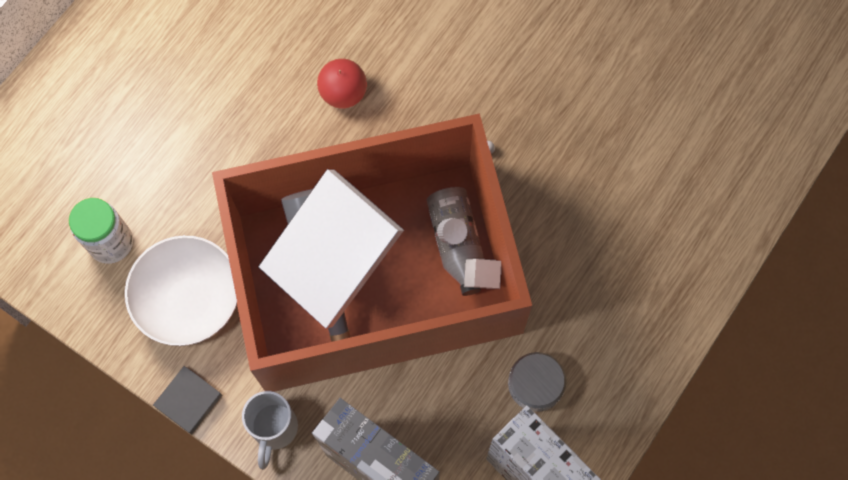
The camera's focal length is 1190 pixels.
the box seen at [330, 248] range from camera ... 1.7 m
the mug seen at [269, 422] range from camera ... 1.8 m
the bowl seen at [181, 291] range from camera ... 1.8 m
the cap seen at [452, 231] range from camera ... 1.8 m
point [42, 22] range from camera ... 2.0 m
